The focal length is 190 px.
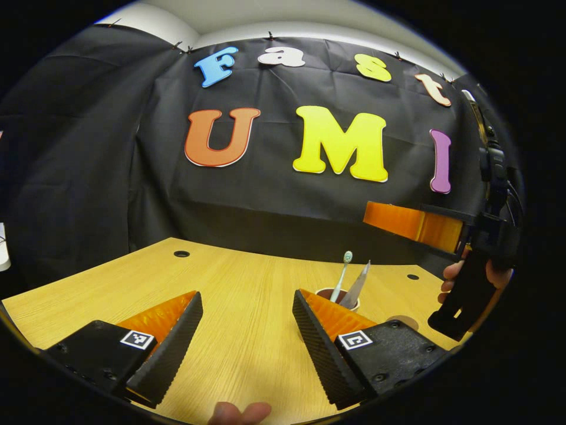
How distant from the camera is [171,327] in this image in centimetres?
7.3

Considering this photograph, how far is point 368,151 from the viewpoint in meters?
0.596

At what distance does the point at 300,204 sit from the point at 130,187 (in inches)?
27.07

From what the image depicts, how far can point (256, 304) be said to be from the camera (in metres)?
0.318

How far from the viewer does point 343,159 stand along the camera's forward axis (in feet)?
1.988

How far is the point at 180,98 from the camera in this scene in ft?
1.943

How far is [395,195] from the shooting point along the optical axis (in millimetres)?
597

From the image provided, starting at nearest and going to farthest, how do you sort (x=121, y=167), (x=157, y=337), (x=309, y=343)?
(x=157, y=337)
(x=309, y=343)
(x=121, y=167)

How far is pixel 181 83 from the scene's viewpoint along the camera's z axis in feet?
1.900

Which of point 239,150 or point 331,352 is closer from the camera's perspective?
point 331,352

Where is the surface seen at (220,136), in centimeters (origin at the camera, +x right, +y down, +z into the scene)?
(-22.2, -32.8, 62.6)

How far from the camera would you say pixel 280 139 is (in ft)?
2.019

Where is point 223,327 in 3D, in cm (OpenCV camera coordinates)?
(-8.5, 20.6, 23.5)

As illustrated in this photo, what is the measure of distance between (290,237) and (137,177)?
2.211 feet

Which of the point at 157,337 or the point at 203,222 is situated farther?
the point at 203,222

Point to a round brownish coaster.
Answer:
[407, 322]

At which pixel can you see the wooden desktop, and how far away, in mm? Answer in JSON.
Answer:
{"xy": [242, 295], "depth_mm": 344}

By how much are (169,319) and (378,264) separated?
0.734 m

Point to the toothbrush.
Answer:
[342,274]

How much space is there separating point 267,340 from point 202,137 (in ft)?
2.428
